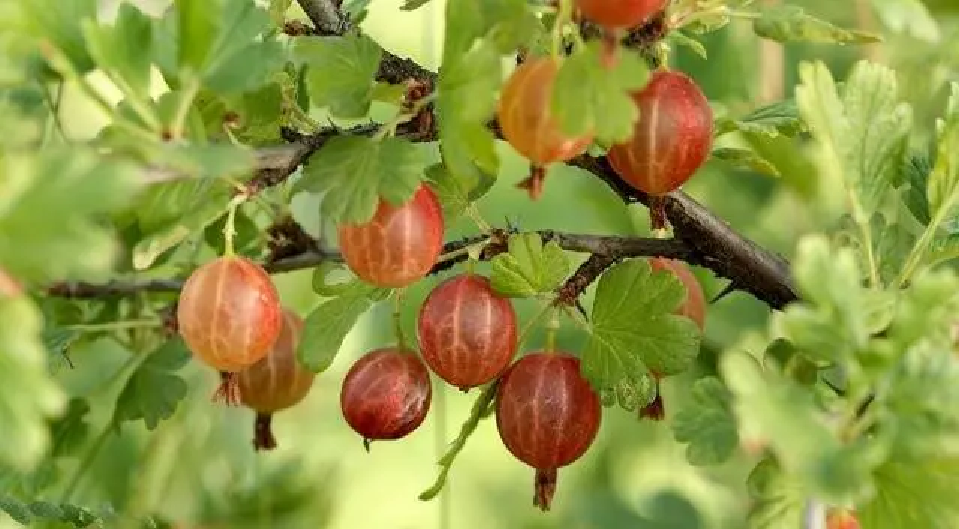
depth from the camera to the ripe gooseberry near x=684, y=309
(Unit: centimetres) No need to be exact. The depth is 40 centimetres.
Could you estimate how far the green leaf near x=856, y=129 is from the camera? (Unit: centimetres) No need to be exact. The depth is 33 centimetres.
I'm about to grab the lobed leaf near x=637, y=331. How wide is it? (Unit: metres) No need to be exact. Probably around 0.02 metres.
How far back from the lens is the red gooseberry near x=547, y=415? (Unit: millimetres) Looks like 364 millimetres.
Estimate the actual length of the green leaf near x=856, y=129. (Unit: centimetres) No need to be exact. Best guess, 2 centimetres.
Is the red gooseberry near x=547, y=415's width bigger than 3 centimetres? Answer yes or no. No.
